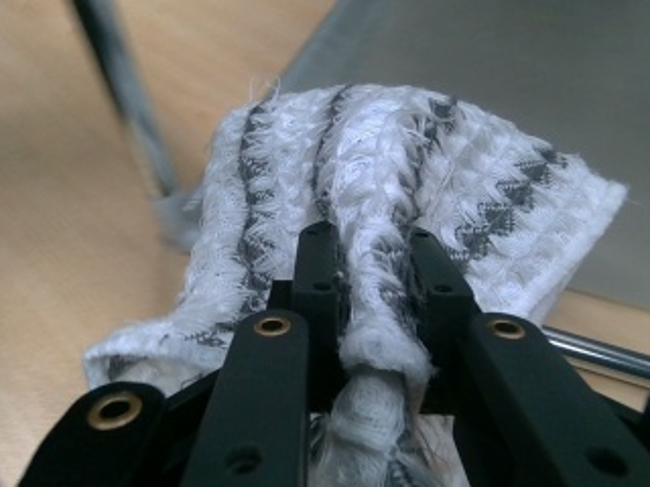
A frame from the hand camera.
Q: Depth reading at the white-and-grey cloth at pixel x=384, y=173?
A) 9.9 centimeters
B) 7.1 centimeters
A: A
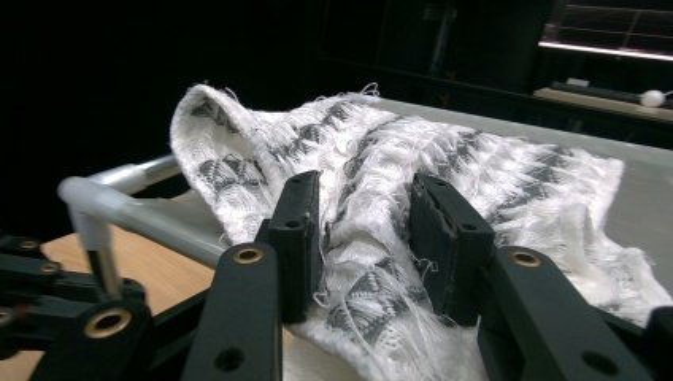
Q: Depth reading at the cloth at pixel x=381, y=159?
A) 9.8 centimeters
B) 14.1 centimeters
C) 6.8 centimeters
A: B
